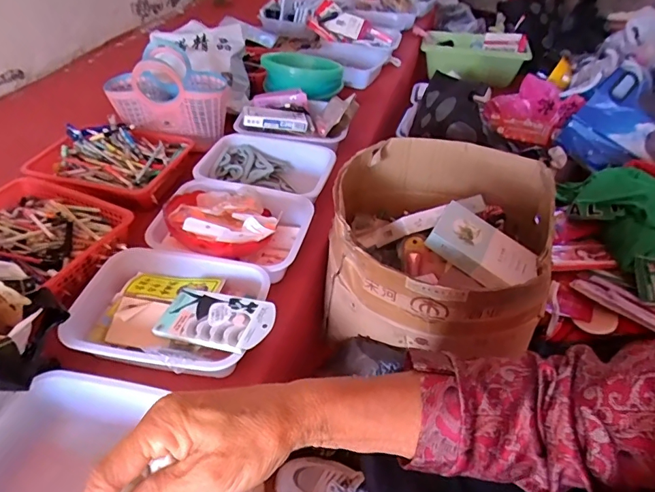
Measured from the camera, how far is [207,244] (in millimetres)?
773

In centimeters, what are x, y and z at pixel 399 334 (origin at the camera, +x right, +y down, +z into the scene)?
(12.3, 15.2, 75.9)

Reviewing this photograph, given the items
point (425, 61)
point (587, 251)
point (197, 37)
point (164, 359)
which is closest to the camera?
point (164, 359)

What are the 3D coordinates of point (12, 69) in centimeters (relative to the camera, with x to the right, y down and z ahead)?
(-105.4, -59.1, 148.7)

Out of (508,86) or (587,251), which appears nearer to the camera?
(587,251)

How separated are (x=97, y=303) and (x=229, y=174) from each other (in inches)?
16.43

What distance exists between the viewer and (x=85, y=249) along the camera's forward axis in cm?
82.2

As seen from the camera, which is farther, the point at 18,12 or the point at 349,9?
the point at 349,9

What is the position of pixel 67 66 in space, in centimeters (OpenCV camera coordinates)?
(-98.2, -67.7, 167.5)

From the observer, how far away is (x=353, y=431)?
0.281m

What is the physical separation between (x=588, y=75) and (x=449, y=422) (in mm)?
1813

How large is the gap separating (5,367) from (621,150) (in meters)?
1.459

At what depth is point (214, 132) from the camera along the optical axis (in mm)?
1136

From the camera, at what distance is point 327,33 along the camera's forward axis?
166.7cm

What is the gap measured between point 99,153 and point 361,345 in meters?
0.756

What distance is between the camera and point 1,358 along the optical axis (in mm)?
507

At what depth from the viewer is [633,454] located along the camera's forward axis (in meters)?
0.244

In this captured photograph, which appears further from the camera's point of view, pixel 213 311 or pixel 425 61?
pixel 425 61

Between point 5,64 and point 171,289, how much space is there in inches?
49.08

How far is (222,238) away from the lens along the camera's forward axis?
75.7cm

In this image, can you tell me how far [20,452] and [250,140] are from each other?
0.771 metres

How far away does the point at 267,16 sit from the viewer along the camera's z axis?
74.14 inches

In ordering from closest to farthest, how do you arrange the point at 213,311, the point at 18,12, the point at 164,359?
1. the point at 164,359
2. the point at 213,311
3. the point at 18,12
